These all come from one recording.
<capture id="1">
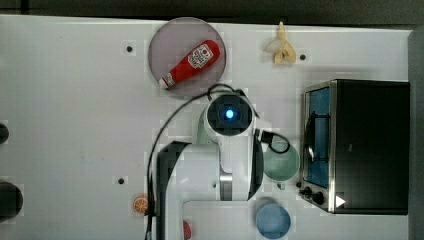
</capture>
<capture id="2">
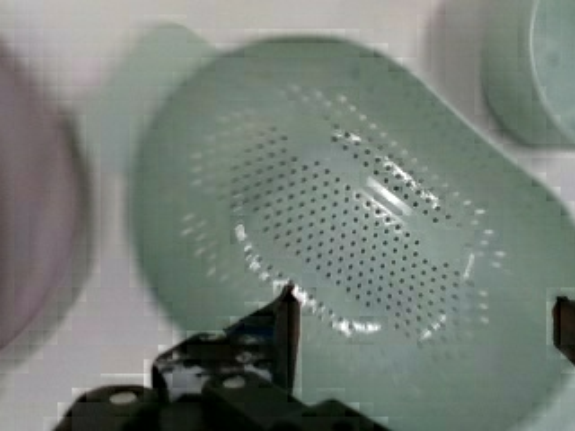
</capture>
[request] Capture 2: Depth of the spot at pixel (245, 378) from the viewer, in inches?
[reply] approx. 4.1 inches
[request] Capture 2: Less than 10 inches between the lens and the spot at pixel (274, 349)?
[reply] yes
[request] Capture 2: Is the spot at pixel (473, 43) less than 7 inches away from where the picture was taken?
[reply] no
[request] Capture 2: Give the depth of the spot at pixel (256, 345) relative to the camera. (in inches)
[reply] approx. 4.8 inches
